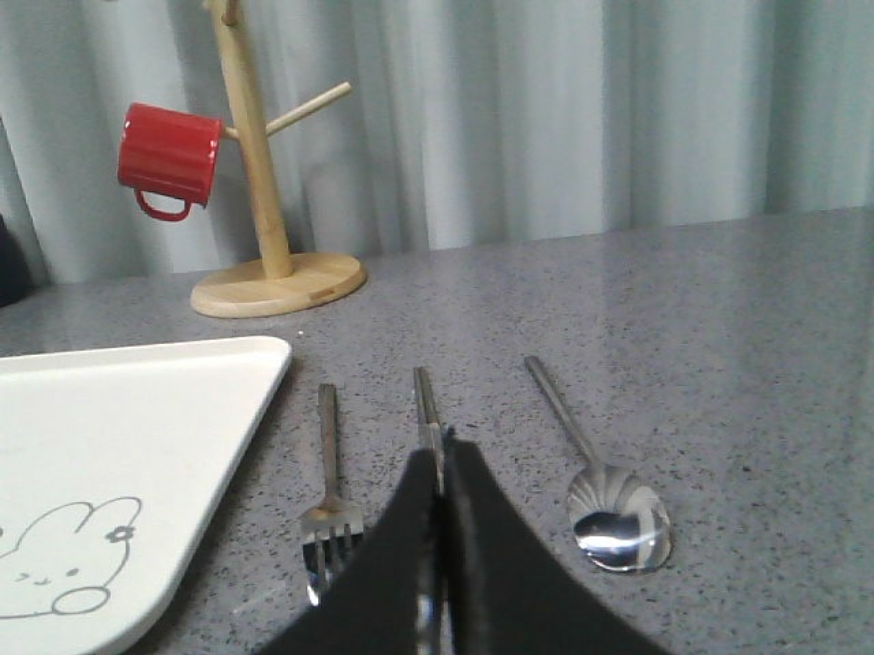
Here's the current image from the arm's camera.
Suppose the spoon handle @ <533, 362> leans over sideways onto the fork @ <332, 526>. Which side of the spoon handle @ <533, 362> should be propped, left or right, camera's view? Left.
Which way, leftward or rightward in the camera's view, must the fork @ <332, 526> be slid to knock into the spoon handle @ <533, 362>? Rightward.
